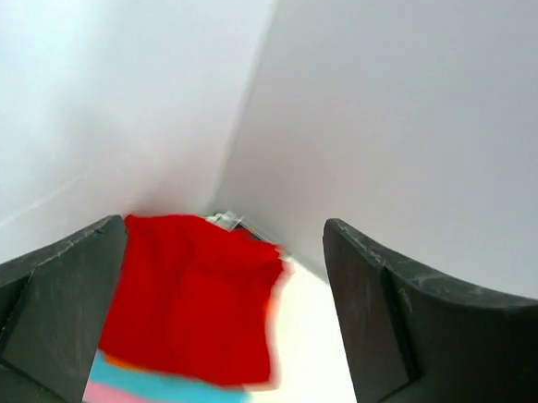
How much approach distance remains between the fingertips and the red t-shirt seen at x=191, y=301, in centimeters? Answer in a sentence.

Looking down the gripper's axis, the fingertips are behind the red t-shirt seen at x=191, y=301 by 8.5cm.

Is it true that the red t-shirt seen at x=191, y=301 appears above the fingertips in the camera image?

No.

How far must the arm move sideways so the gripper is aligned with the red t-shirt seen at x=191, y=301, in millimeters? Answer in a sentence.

Measured sideways from the fingers, the position of the red t-shirt seen at x=191, y=301 is 47mm to the left.

